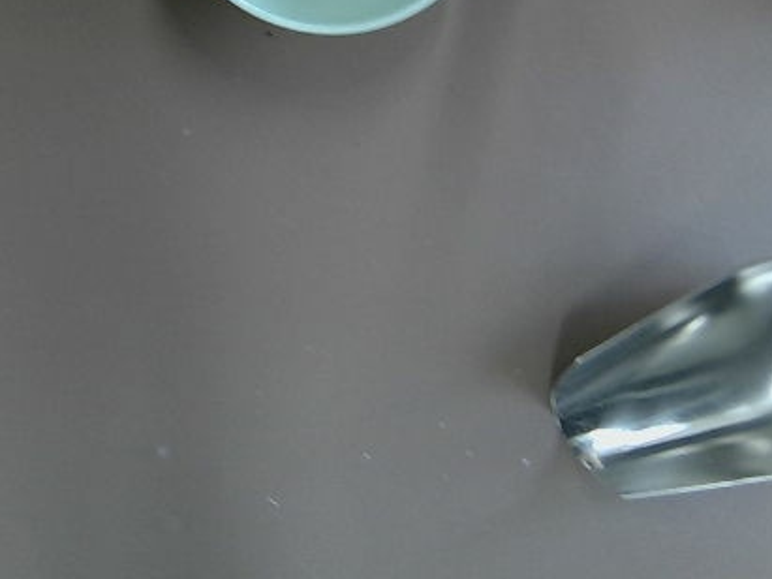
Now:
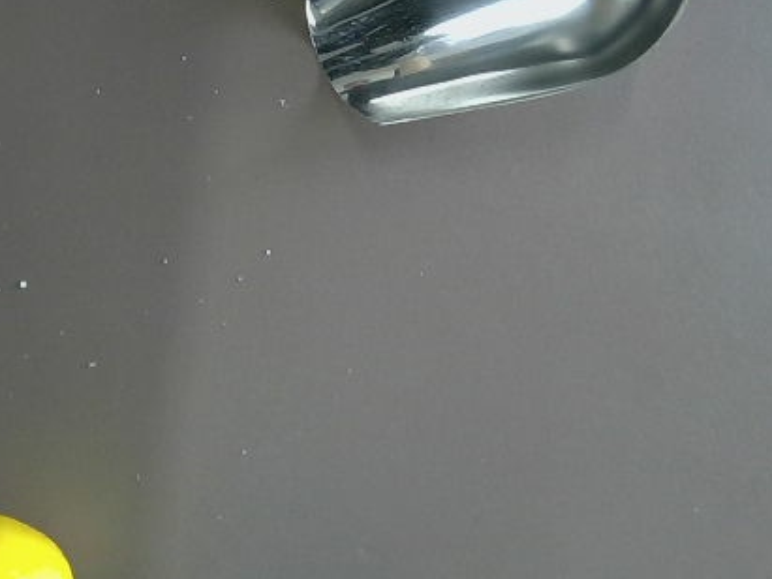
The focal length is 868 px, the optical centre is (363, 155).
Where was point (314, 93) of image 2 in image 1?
[553, 451]
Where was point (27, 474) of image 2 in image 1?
out of view
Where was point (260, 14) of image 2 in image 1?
[507, 387]
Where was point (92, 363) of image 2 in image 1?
out of view
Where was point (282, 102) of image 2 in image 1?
[524, 463]
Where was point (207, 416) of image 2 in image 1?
out of view
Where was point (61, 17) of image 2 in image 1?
[337, 391]
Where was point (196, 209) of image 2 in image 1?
[446, 558]
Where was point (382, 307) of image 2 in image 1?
out of view
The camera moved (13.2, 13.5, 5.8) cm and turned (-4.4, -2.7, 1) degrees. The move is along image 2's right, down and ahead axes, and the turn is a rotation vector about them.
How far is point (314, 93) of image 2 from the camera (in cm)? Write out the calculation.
Match in image 1: (553, 451)
Lens distortion: small
Without the rotation = (553, 451) rotated by (4.4, 2.7, -1) degrees = (596, 378)
Disparity in y = 378 - 93 = 285 px
Pixels from centre = 378 - 155 = 223 px
Depth = (focal length * move down - pixels from centre * move ahead) / disparity = (868 * 13.5 - 223 * 5.8) / 285 = (11718 - 1293.4) / 285 = 10424.6 / 285 = 36.6 cm
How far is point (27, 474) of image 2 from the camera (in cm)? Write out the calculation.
Match in image 1: out of view, so can't triangulate
Depth ≈ 36.9 cm
